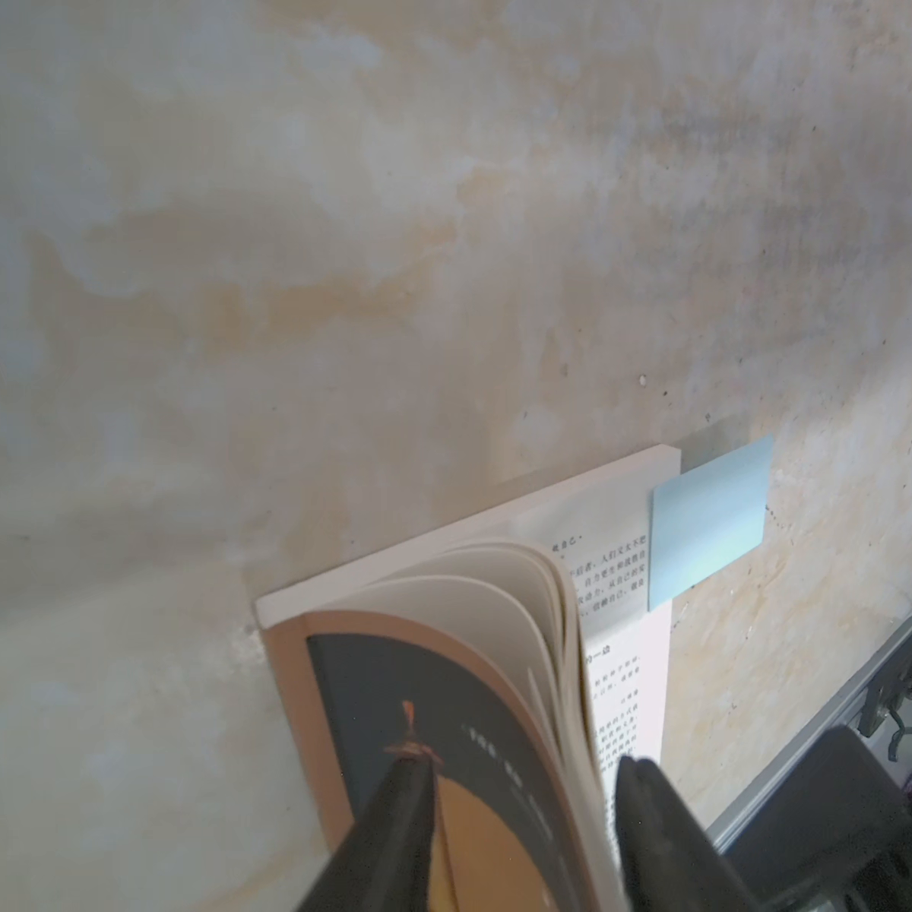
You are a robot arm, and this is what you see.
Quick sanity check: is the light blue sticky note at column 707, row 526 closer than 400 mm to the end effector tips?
Yep
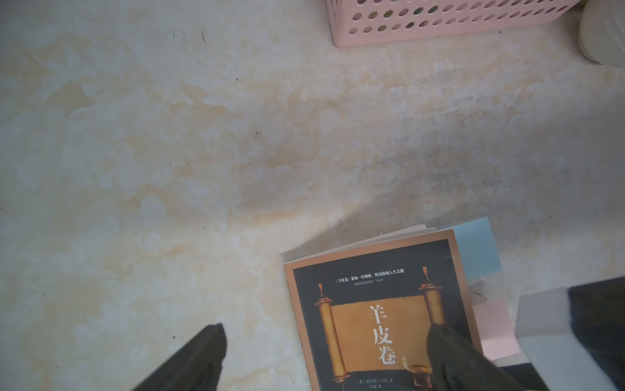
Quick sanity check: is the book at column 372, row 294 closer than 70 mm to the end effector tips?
Nope
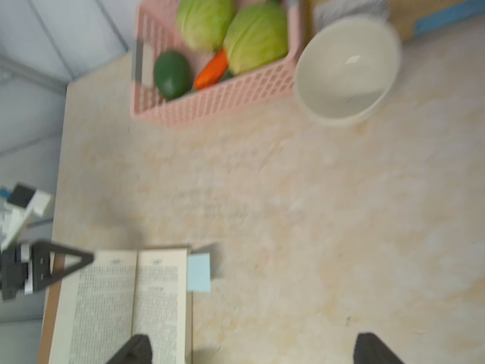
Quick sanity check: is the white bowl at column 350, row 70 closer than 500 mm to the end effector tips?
Yep
